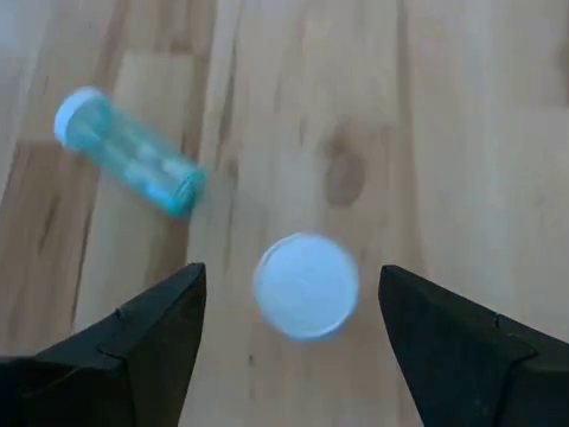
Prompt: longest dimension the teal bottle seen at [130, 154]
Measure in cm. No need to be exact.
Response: 7 cm

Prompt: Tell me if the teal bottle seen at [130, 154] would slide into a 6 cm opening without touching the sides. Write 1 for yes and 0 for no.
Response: 1

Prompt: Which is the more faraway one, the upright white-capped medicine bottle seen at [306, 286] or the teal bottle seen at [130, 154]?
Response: the teal bottle

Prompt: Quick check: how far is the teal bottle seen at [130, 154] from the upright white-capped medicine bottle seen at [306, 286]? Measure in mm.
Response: 101 mm

